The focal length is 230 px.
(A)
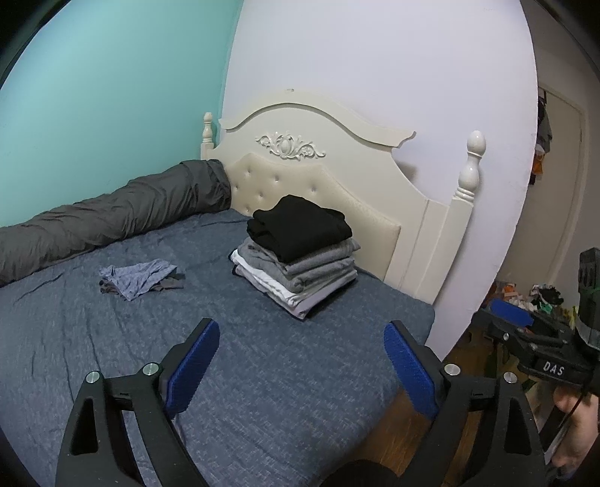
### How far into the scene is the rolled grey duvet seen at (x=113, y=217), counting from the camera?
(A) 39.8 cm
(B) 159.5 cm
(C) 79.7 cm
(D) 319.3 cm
(C) 79.7 cm

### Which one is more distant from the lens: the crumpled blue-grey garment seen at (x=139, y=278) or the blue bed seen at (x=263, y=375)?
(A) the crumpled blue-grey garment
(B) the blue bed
(A) the crumpled blue-grey garment

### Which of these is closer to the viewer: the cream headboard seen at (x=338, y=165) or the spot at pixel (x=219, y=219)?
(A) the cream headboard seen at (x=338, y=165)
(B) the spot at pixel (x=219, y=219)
(A) the cream headboard seen at (x=338, y=165)

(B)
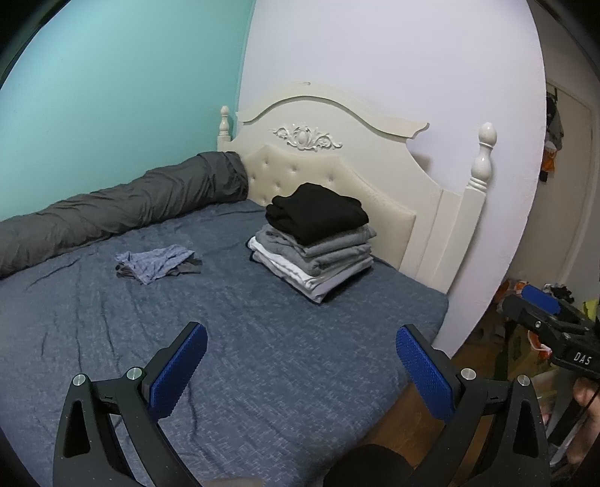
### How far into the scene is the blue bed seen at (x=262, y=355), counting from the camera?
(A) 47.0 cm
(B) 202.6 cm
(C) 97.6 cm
(A) 47.0 cm

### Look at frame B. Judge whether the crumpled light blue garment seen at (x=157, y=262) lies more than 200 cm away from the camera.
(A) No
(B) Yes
(A) No

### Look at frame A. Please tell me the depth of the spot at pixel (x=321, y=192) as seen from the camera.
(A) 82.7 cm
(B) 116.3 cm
(A) 82.7 cm

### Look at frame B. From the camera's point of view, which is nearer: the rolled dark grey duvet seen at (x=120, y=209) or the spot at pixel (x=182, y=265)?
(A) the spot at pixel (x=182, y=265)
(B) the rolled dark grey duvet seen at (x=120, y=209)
(A) the spot at pixel (x=182, y=265)

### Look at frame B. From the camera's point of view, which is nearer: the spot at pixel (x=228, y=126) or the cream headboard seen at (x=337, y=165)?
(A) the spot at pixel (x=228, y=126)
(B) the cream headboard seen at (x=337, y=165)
(B) the cream headboard seen at (x=337, y=165)

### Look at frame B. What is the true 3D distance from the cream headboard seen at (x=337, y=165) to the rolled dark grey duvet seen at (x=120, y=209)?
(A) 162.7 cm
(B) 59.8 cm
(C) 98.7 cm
(C) 98.7 cm

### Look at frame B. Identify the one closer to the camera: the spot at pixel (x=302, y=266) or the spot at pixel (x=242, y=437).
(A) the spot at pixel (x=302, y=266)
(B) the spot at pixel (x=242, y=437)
(B) the spot at pixel (x=242, y=437)

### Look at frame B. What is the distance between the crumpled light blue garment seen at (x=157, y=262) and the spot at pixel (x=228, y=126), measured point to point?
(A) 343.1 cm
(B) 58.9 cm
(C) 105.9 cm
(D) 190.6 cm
(C) 105.9 cm

